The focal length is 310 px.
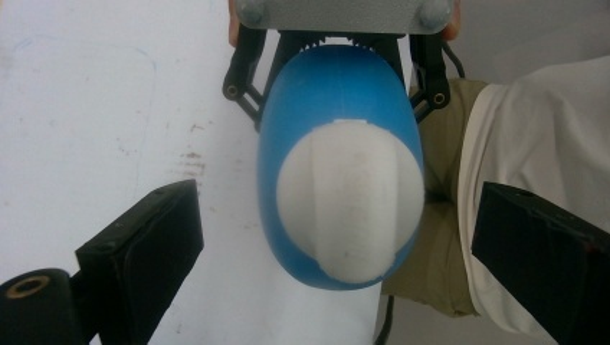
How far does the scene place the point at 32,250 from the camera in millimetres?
361

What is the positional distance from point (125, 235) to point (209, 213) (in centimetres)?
29.5

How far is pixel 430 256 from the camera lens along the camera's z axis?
467 mm

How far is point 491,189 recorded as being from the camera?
4.03 inches

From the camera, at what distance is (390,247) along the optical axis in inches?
2.41

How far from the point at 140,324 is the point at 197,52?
358 millimetres

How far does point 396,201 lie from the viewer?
0.199 ft

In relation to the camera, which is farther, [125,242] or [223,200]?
[223,200]

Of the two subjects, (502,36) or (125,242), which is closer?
(125,242)

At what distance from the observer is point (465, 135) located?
474 mm

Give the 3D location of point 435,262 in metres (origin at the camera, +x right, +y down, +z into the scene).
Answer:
(0.194, 0.134, 0.466)

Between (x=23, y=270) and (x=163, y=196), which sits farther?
(x=23, y=270)

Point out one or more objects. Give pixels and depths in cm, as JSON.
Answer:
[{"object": "white cap", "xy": [348, 201], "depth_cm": 5.9}]

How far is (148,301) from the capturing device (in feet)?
0.272

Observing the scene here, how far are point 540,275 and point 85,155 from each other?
1.419ft

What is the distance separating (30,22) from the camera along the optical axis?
0.374m

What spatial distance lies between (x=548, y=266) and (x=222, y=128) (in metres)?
0.339

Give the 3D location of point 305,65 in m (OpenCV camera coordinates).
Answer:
(0.000, -0.031, 0.091)
